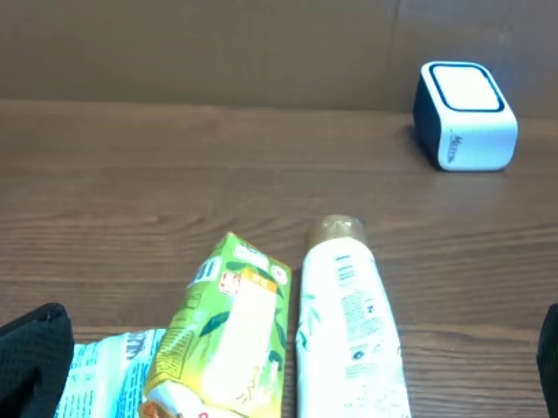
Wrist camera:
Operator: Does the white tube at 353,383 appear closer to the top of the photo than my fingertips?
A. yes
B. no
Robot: B
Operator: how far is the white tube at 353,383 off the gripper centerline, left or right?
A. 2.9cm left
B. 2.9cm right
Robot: B
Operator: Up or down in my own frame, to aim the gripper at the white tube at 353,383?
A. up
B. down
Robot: B
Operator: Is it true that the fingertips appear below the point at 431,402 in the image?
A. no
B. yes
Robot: A
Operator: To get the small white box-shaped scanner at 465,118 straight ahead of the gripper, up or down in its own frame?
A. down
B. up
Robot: A
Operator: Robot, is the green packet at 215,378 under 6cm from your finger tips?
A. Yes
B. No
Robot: B
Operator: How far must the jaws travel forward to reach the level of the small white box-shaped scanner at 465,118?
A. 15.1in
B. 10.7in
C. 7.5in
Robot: A
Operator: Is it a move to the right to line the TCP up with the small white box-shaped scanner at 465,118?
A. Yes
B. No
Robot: A
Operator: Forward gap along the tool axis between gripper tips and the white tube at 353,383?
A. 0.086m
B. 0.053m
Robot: A
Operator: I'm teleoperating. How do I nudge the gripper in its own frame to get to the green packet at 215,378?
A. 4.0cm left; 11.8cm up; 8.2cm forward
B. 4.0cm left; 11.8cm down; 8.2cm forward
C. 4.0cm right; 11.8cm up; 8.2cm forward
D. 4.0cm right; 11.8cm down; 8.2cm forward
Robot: B
